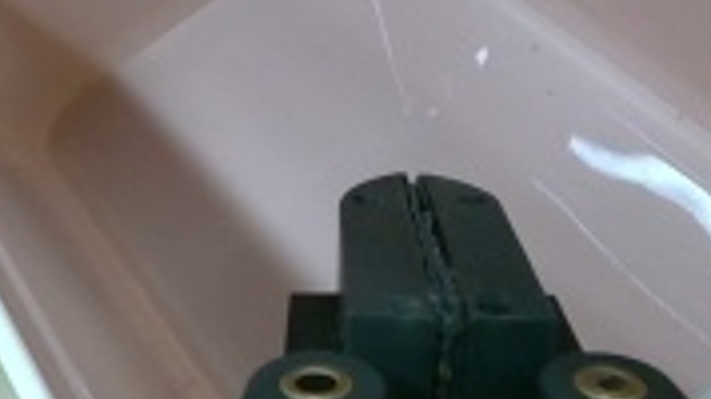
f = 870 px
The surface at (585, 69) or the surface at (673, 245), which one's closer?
The surface at (673, 245)

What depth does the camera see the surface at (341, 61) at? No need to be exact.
Approx. 27 centimetres

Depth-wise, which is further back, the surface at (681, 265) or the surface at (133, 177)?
The surface at (133, 177)

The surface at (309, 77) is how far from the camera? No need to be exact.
Approx. 27 centimetres

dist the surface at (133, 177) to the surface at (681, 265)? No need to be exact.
Approx. 16 centimetres

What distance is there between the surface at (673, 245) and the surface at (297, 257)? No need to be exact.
Approx. 10 centimetres

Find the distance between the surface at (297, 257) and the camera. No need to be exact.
Approx. 24 centimetres

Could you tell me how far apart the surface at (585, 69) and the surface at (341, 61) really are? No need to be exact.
Approx. 7 centimetres

